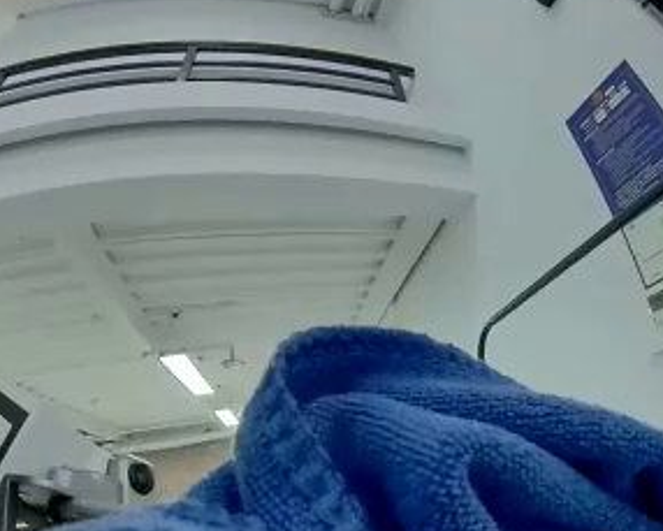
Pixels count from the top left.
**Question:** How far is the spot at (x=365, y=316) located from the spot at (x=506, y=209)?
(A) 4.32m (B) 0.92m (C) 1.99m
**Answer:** (C) 1.99m

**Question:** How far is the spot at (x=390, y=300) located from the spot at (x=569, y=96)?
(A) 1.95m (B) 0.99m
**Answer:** (A) 1.95m

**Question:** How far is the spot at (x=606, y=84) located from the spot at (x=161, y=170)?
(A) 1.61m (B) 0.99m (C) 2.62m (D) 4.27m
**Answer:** (A) 1.61m

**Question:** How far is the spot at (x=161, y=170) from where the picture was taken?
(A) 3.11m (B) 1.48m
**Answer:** (B) 1.48m

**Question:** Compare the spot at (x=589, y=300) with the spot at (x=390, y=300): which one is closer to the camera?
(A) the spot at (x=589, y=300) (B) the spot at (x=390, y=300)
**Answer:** (A) the spot at (x=589, y=300)

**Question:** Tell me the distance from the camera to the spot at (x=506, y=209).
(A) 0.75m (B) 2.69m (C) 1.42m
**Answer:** (C) 1.42m

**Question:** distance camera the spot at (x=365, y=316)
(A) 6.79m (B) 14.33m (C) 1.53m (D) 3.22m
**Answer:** (D) 3.22m

